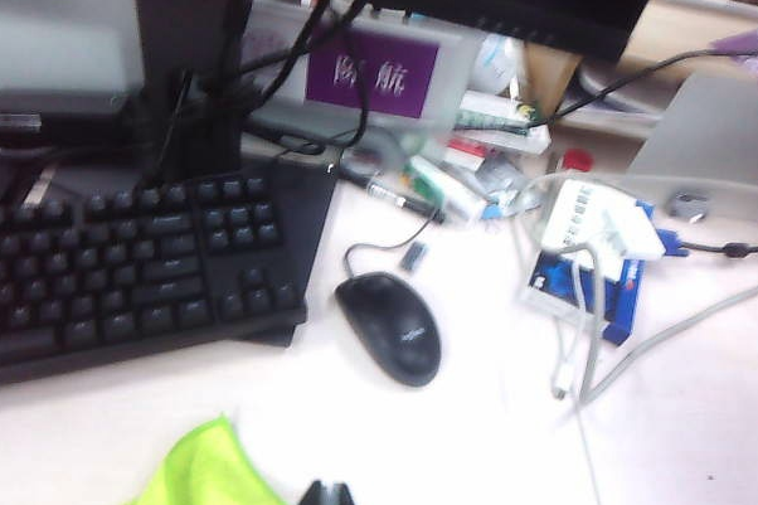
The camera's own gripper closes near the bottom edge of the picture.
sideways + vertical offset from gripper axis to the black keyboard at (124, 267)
left: 181 millimetres, down: 125 millimetres
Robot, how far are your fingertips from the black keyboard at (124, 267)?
approx 366 millimetres
